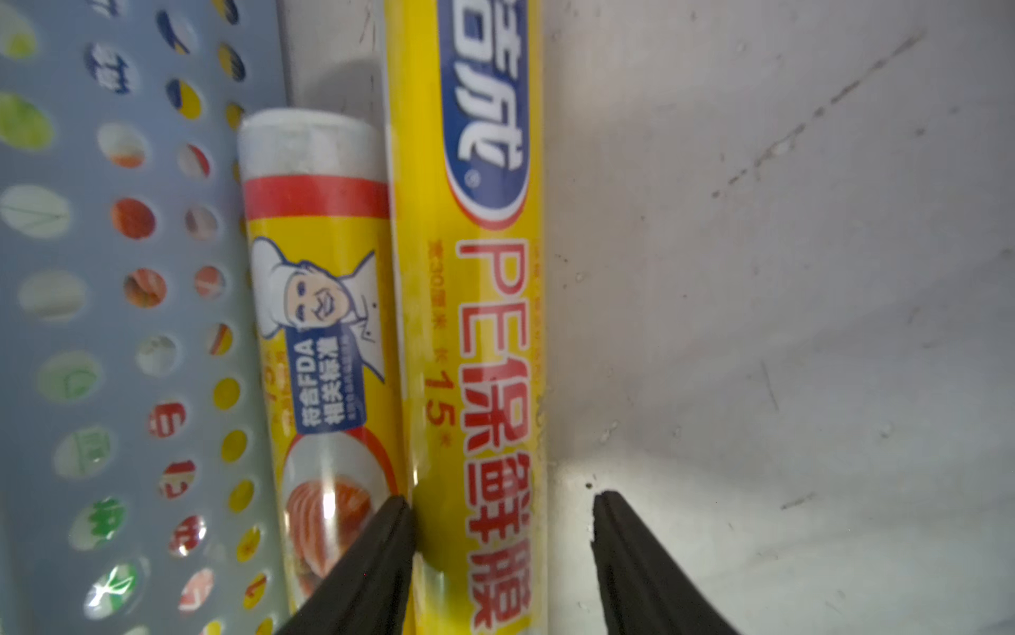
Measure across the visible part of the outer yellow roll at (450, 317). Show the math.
Actual size ≈ 3.4 cm
Edge pixels: (397, 318), (543, 316)
Apparent size = √((543 − 397)² + (318 − 316)²) = 146 px
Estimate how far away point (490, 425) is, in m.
0.08
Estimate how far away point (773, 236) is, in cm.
9.7
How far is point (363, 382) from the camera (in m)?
0.10
